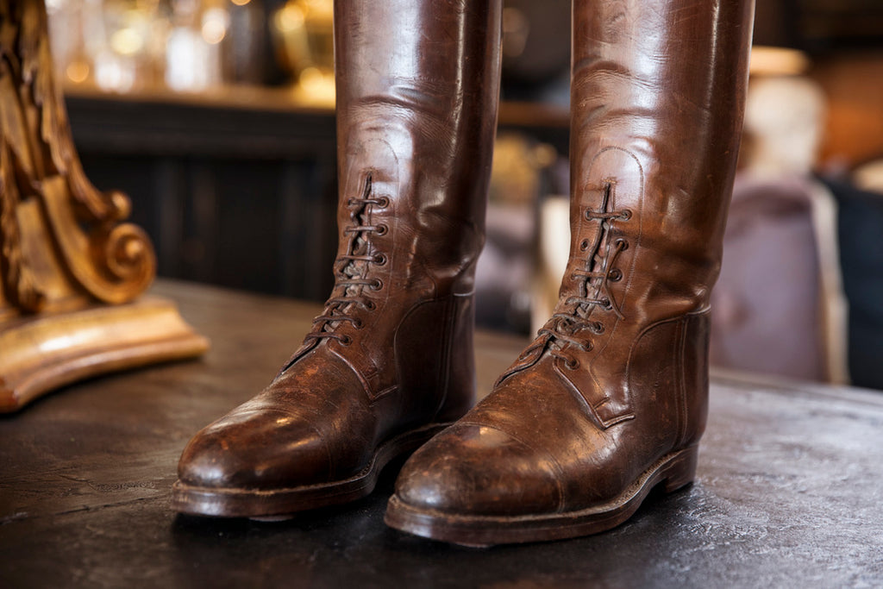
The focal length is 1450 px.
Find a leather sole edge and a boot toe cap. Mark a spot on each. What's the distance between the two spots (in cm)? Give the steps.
Leather sole edge: pixel (543, 523), depth: about 104.3 cm
Boot toe cap: pixel (480, 475), depth: about 102.2 cm
Difference across the image: about 5.9 cm
Depth difference = 104.3 - 102.2 = 2.1 cm
Distance = sqrt(difference across the image^2 + depth difference^2) = sqrt(5.9^2 + 2.1^2) = 6.3 cm
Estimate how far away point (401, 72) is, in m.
1.193
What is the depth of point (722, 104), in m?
1.127
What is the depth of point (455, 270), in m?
1.240
